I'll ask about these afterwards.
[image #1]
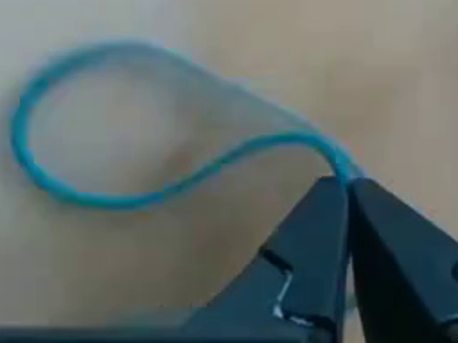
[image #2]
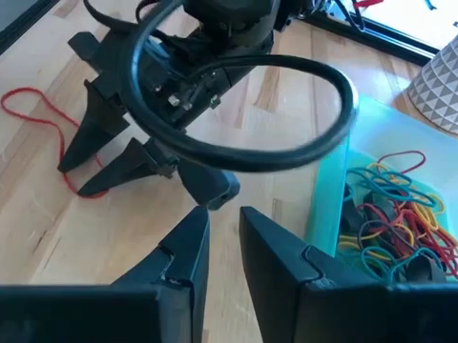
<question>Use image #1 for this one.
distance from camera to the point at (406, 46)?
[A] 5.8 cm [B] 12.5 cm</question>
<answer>B</answer>
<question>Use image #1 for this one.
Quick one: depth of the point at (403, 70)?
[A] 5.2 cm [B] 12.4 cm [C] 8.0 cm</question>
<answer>B</answer>
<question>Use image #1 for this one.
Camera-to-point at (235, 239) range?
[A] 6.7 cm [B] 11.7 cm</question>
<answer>B</answer>
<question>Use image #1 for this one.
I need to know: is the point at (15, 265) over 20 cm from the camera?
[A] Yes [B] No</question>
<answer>B</answer>
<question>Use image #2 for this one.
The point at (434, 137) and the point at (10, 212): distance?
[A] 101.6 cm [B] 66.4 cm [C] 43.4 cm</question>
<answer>C</answer>
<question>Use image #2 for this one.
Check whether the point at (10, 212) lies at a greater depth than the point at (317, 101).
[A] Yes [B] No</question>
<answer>B</answer>
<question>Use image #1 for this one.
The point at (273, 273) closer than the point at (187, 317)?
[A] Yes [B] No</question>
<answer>A</answer>
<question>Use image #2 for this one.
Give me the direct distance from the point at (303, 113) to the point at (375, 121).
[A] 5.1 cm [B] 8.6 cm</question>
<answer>B</answer>
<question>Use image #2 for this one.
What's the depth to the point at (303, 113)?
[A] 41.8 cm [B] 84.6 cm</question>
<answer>A</answer>
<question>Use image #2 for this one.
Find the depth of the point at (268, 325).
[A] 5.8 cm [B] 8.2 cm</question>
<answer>B</answer>
